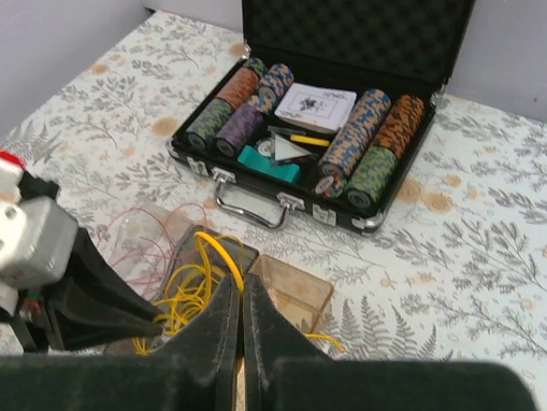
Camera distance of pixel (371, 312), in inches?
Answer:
17.2 in.
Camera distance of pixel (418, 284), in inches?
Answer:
17.6 in.
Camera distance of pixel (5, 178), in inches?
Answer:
8.7 in.
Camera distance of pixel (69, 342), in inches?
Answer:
11.9 in.
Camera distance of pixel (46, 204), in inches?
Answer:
8.6 in.
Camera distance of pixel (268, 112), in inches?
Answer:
23.0 in.
